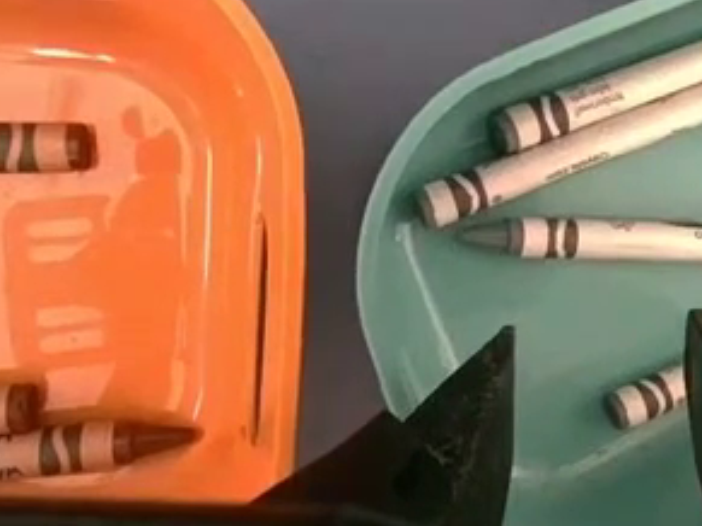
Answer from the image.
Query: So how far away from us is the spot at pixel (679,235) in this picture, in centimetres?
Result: 15.5 centimetres
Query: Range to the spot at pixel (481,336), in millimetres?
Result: 161 millimetres
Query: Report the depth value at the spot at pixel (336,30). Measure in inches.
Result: 5.9 inches
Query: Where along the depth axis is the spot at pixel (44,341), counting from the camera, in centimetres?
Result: 15.2 centimetres
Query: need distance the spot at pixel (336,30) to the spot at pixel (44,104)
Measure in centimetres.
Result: 5.2 centimetres
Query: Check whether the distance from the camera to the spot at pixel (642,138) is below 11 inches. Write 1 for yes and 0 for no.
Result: 1
